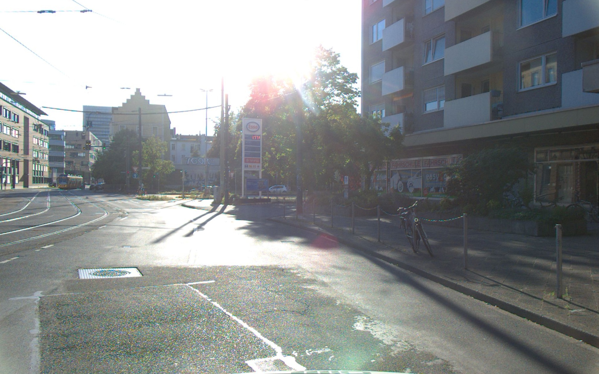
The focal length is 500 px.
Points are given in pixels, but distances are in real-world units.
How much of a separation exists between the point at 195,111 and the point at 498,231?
28.6 meters

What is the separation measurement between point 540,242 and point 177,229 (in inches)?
448

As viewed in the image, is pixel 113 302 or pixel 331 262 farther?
pixel 331 262

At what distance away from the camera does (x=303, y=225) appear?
19912mm

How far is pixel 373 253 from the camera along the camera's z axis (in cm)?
1180

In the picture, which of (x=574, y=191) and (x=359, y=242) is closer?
(x=359, y=242)

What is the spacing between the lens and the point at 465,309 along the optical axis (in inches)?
255

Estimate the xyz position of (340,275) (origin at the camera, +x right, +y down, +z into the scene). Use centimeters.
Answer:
(62, 153, 878)

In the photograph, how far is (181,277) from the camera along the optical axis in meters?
8.42

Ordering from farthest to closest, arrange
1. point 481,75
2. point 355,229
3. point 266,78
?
point 266,78 → point 481,75 → point 355,229

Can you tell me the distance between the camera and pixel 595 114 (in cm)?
1780

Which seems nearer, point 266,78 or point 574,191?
point 574,191

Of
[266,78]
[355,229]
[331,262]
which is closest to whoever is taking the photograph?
[331,262]

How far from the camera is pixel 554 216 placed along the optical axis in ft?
47.8

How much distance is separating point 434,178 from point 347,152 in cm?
536

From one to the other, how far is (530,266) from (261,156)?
38.1 meters

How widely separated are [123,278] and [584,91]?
10846mm

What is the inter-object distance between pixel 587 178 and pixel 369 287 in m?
19.1

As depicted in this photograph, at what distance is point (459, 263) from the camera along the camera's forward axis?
379 inches

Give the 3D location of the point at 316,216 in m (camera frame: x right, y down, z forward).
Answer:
(0.61, 1.52, 24.73)

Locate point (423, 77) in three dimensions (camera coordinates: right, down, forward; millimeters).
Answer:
(7137, -6089, 30102)

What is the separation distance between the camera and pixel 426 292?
7616 millimetres

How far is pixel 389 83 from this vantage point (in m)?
32.4
